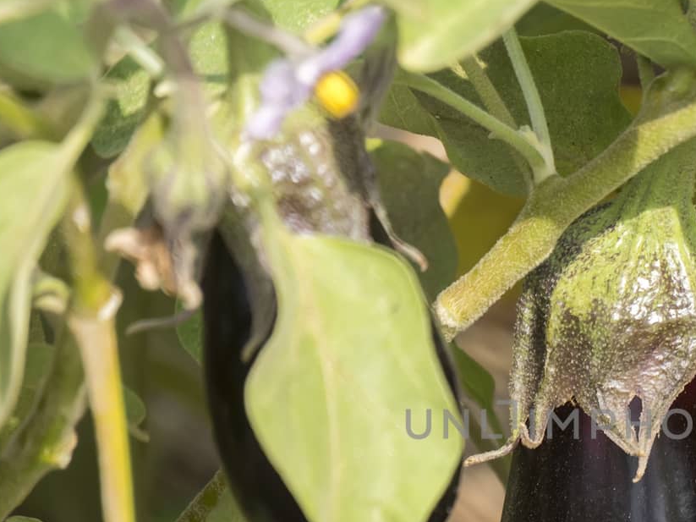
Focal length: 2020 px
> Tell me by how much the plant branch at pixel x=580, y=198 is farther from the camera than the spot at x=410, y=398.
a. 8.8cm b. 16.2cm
a.
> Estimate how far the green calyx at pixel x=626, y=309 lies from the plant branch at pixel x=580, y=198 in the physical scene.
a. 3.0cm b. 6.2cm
a.
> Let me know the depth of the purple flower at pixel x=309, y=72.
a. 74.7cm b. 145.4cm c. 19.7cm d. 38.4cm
d.
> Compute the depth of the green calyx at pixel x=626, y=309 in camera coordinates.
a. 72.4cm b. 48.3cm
b.
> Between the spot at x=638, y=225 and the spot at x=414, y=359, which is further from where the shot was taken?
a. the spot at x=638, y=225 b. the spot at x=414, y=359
a.
